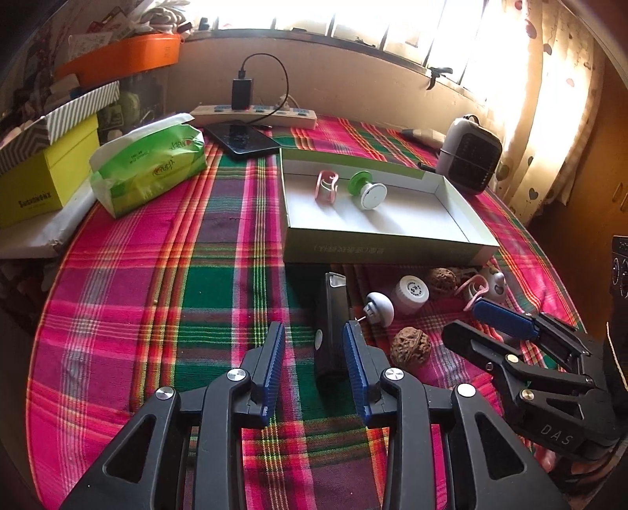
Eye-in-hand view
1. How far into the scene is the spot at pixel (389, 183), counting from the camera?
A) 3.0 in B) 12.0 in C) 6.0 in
B) 12.0 in
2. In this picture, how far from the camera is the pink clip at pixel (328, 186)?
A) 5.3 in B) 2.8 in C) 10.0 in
C) 10.0 in
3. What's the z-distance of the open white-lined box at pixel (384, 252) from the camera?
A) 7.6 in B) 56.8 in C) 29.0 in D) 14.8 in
A) 7.6 in
